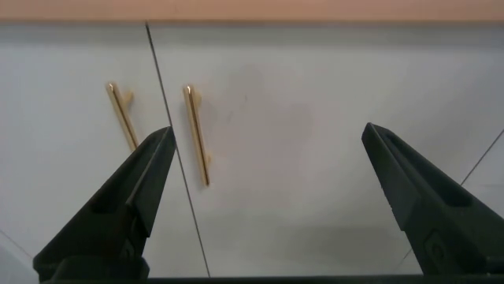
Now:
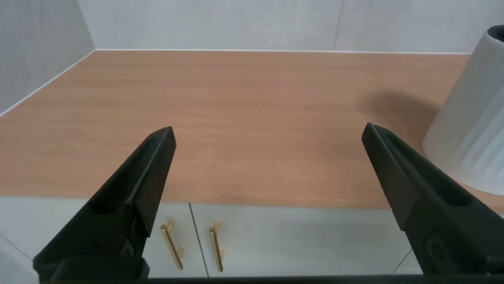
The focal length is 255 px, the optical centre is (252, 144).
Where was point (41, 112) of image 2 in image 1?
out of view
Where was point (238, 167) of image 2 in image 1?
out of view
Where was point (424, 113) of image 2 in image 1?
out of view
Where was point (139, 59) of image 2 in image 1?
out of view
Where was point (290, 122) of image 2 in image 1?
out of view
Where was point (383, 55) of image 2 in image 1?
out of view
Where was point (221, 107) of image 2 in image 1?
out of view
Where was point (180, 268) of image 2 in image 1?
hidden
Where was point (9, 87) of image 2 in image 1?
out of view
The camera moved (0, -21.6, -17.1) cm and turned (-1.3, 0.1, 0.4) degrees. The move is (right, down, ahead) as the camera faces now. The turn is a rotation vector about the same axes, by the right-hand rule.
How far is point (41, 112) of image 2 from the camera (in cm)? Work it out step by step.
In image 1: out of view, so can't triangulate
Depth ≈ 54.4 cm
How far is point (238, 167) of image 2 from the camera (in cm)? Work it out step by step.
In image 1: out of view, so can't triangulate
Depth ≈ 41.9 cm
